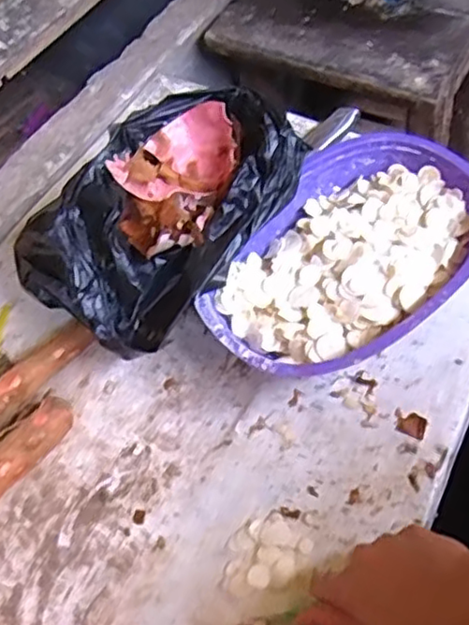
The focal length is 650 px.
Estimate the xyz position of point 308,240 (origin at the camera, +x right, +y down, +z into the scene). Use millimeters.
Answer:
(77, -74, 656)

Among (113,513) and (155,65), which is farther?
(155,65)

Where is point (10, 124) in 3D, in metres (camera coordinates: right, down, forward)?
(-0.599, -0.511, 1.768)

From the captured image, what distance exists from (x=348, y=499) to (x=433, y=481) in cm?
7.4

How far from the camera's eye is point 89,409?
2.151 feet

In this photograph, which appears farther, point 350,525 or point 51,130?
point 51,130

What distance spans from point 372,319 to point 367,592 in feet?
0.733

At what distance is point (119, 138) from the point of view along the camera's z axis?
0.653 metres

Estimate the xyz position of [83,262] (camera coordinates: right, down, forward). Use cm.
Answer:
(-13.3, -4.7, 59.8)

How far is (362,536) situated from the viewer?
1.799 ft

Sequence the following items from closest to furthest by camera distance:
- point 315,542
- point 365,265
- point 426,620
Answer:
1. point 426,620
2. point 315,542
3. point 365,265

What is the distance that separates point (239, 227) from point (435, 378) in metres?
0.234

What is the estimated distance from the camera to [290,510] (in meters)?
0.566

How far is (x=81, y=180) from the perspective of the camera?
62.8 centimetres

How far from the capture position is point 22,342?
71.1 cm

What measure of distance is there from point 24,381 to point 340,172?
38.4 centimetres

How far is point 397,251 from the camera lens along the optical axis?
2.006 feet

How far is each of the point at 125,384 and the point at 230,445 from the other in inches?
4.97

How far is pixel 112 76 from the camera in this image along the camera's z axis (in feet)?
2.946

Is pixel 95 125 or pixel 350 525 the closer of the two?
pixel 350 525

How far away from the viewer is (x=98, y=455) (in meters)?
0.629

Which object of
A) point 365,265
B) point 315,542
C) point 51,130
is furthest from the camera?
point 51,130

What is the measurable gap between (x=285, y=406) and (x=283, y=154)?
0.244 meters
